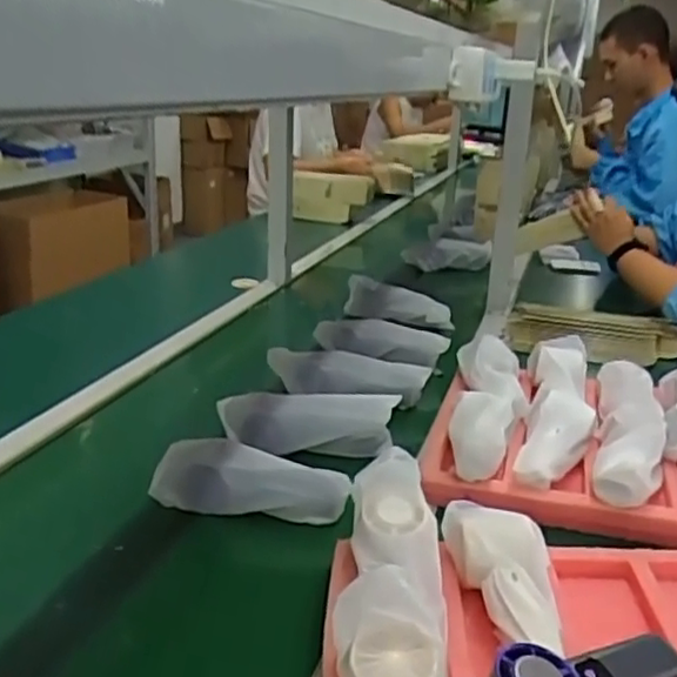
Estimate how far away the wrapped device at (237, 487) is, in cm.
72.7
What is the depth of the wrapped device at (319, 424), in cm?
83.5
